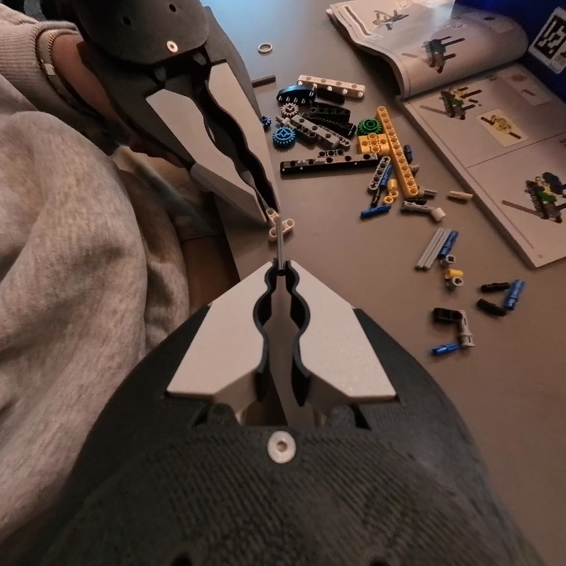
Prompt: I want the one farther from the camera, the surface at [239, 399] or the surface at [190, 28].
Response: the surface at [190, 28]

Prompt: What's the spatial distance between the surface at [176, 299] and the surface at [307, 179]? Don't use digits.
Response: fifteen centimetres

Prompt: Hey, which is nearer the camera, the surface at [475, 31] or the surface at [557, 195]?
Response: the surface at [557, 195]

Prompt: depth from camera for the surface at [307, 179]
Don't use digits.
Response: twenty-one centimetres

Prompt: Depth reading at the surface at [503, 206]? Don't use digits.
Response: nineteen centimetres

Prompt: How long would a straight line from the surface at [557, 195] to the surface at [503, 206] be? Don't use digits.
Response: four centimetres

